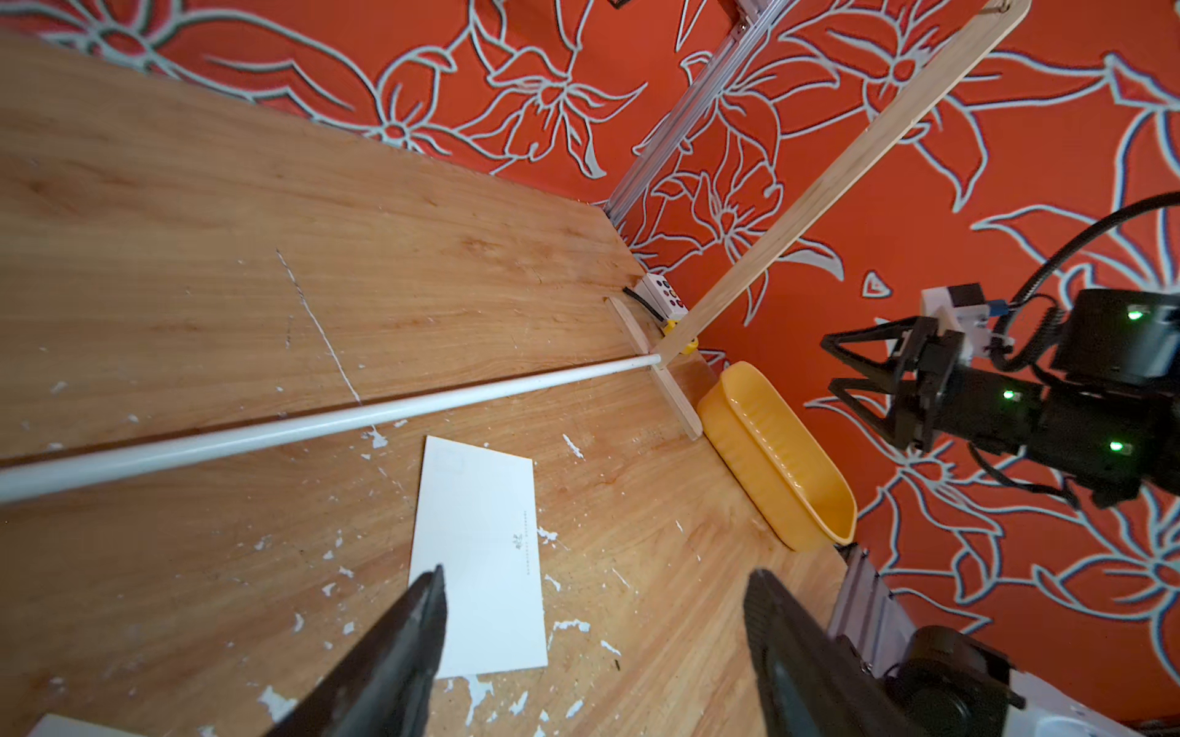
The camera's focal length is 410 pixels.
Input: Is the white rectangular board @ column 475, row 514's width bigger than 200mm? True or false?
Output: false
